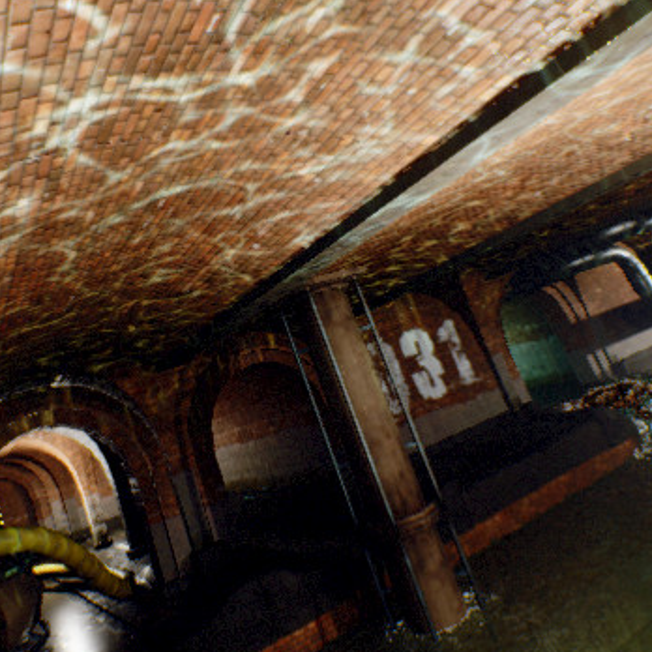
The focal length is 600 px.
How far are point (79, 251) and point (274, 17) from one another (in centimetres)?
314

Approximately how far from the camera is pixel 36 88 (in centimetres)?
268

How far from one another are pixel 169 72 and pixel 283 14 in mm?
694

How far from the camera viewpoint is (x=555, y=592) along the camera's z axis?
1436 cm

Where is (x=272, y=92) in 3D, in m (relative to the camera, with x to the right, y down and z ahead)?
(-0.36, -1.53, 3.74)

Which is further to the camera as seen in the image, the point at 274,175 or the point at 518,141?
the point at 518,141

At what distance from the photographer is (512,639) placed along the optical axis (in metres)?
13.4

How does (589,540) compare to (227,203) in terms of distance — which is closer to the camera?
(227,203)

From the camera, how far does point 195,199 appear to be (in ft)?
16.5

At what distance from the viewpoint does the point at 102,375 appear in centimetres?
1121

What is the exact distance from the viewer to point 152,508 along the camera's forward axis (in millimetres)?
12455

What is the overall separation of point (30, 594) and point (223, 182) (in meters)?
7.15

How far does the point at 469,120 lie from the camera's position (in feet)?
15.4

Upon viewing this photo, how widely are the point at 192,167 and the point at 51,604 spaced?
16860mm

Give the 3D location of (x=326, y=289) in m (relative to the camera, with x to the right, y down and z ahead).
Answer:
(-0.05, -0.71, 10.84)

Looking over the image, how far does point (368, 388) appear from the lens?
1079cm

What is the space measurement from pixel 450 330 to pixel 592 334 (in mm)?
5983

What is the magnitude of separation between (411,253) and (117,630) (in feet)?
30.9

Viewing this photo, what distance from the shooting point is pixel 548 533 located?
581 inches

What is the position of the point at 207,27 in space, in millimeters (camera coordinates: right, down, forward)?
(-613, -1532, 2856)

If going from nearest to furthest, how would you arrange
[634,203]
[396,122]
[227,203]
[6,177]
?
1. [6,177]
2. [396,122]
3. [227,203]
4. [634,203]

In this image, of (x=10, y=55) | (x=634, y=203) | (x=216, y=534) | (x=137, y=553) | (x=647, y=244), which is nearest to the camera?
(x=10, y=55)

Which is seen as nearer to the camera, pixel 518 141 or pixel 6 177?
pixel 6 177
